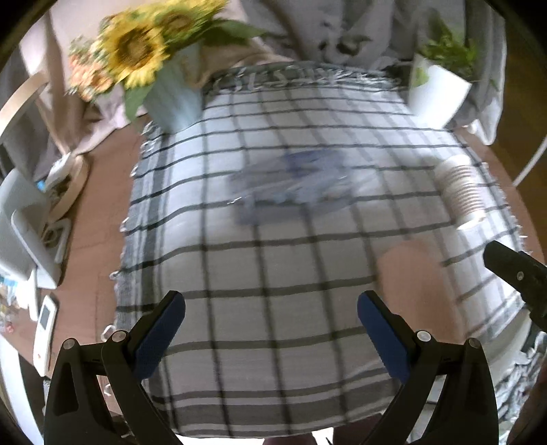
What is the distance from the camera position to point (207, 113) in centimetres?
36.2

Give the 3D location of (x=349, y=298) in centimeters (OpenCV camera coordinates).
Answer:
(8.0, 6.7, 19.6)

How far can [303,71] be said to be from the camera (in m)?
0.38

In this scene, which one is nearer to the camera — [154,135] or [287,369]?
[287,369]

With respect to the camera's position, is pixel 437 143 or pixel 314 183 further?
pixel 437 143

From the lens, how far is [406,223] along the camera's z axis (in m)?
0.23

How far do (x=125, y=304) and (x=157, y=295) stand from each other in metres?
0.05

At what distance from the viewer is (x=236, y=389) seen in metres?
0.16

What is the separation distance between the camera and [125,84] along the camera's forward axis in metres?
0.17

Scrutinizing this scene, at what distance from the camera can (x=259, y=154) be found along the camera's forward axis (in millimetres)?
293

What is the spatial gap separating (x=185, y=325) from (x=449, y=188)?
1.243 feet

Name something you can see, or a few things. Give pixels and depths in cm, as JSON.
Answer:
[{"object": "checked cloth", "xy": [273, 359], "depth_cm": 17.4}]

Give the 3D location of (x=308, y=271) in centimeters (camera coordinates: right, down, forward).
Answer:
(3.9, 4.0, 21.2)

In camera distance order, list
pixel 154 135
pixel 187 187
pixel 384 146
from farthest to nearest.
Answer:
1. pixel 154 135
2. pixel 384 146
3. pixel 187 187

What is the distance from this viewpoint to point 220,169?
28.3cm

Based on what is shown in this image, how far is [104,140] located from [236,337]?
577mm

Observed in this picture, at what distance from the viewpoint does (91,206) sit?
28.5cm

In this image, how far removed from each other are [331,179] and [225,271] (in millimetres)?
142
